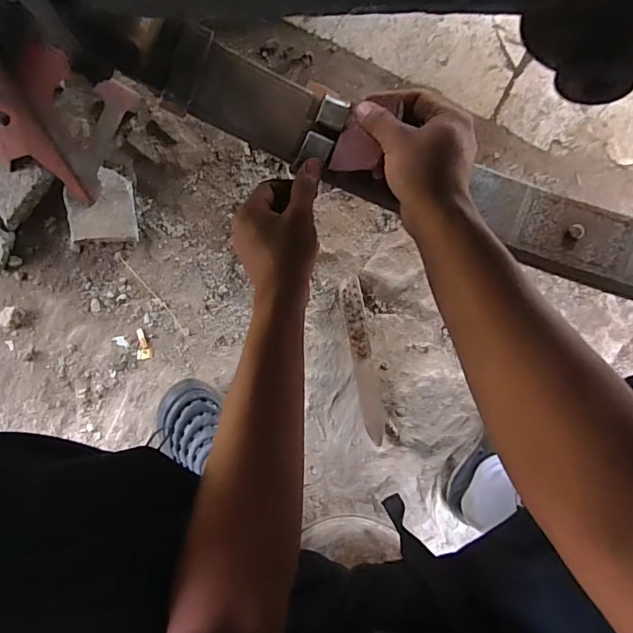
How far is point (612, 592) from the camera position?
302 millimetres

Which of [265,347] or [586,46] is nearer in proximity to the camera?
[586,46]

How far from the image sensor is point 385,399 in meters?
0.708

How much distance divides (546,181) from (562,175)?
2.4 centimetres

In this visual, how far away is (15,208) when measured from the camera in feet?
2.167

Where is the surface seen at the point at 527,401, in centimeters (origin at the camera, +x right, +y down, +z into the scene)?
(13.6, 5.7, 34.4)

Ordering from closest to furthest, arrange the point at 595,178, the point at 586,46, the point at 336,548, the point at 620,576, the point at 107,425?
the point at 586,46
the point at 620,576
the point at 336,548
the point at 107,425
the point at 595,178

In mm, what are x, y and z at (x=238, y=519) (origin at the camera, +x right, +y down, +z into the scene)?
(-57, 141, 329)

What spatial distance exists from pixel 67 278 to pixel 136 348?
0.155 metres

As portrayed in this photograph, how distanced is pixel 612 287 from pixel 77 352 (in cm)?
67.4

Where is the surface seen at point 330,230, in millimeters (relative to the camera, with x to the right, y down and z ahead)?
(13, -124, 709)

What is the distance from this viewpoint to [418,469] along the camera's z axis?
712 millimetres

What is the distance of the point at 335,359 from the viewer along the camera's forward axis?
0.705 m

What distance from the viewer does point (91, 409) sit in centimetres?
69.3

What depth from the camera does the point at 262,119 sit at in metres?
0.437

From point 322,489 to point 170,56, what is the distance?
57.3cm

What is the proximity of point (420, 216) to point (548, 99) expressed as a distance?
493 millimetres

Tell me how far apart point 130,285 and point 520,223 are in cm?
52.5

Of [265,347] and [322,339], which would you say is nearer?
[265,347]

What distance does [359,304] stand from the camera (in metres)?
0.692

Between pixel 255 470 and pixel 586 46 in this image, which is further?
pixel 255 470

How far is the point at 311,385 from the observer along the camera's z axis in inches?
27.45

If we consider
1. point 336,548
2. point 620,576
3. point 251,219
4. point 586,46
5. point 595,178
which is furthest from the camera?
point 595,178
